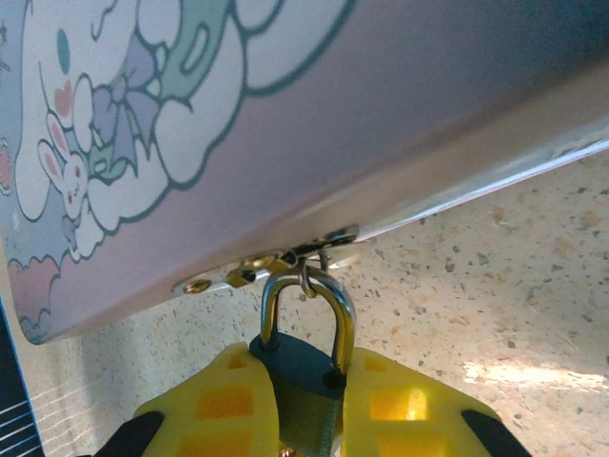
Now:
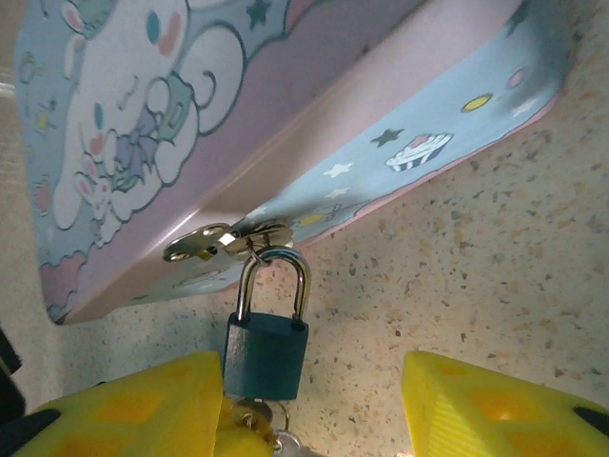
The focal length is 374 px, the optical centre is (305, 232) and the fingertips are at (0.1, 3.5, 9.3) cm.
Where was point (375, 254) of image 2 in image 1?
[485, 250]
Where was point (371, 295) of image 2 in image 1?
[475, 297]
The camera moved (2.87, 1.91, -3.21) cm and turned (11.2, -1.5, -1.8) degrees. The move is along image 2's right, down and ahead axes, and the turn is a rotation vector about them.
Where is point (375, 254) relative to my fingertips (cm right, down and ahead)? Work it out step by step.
Match in image 1: (485, 250)
Lens distortion: small
With the camera's turn undone = (485, 250) rotated by (-11.2, 1.5, 1.8) degrees = (501, 332)
Parallax in x = 501 - 375 = 126 px
Pixels from centre = 501 - 305 = 196 px
Depth = (focal length * move right - pixels from centre * move ahead) / parallax = (374 * 2.87 - 196 * (-3.21)) / 126 = (1073.38 - (-629.16)) / 126 = 1702.54 / 126 = 13.5 cm
Right of the camera = (x - centre x) * depth / focal length = (375 - 305) * 13.5 / 374 = 2.5 cm
Down from the camera = (y - centre y) * depth / focal length = (254 - 232) * 13.5 / 374 = 0.8 cm
Offset = (right, down, depth) - fingertips = (2.5, 0.8, 13.5) - (0.1, 3.5, 9.3) = (2.4, -2.7, 4.2) cm
Would closing now pinch that exact spot? no
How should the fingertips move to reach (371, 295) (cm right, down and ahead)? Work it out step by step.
Match in image 1: (475, 297)
Lens distortion: small
With the camera's turn undone = (475, 297) rotated by (-11.2, 1.5, 1.8) degrees = (494, 383)
Parallax in x = 494 - 371 = 123 px
Pixels from centre = 494 - 305 = 189 px
Depth = (focal length * move right - pixels from centre * move ahead) / parallax = (374 * 2.87 - 189 * (-3.21)) / 123 = (1073.38 - (-606.69)) / 123 = 1680.07 / 123 = 13.7 cm
Right of the camera = (x - centre x) * depth / focal length = (371 - 305) * 13.7 / 374 = 2.4 cm
Down from the camera = (y - centre y) * depth / focal length = (295 - 232) * 13.7 / 374 = 2.3 cm
Offset = (right, down, depth) - fingertips = (2.4, 2.3, 13.7) - (0.1, 3.5, 9.3) = (2.3, -1.2, 4.4) cm
Would closing now pinch that exact spot? no
